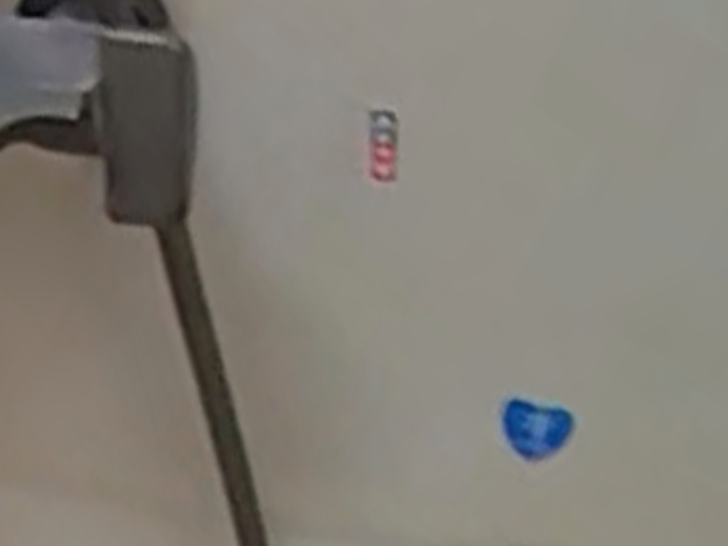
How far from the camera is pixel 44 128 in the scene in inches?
21.91

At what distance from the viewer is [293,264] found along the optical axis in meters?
0.673

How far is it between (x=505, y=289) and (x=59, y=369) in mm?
206

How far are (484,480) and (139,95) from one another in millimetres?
249

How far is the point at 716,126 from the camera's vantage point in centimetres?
58.2

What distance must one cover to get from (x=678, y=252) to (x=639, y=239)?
0.60 inches

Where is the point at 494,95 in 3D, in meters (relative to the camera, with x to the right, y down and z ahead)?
(0.049, -0.067, 0.624)

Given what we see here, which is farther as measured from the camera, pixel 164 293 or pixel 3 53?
pixel 164 293

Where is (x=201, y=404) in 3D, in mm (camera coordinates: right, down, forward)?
(-71, 57, 707)

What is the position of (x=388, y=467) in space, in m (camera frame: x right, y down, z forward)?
(0.011, 0.085, 0.713)

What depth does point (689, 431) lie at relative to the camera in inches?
26.65

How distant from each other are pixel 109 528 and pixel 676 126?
33.5cm

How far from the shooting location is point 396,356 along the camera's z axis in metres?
0.688

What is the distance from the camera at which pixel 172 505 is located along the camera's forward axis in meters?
0.745

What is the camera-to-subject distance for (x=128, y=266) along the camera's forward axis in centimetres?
67.5

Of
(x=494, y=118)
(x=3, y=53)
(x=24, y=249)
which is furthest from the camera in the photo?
(x=24, y=249)

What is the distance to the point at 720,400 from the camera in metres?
0.666

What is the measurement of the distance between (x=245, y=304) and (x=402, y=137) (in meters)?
0.099

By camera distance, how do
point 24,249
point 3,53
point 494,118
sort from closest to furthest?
point 3,53, point 494,118, point 24,249

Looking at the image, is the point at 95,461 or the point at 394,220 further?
the point at 95,461

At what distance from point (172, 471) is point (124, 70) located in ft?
0.791

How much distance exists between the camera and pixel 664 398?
2.195 feet
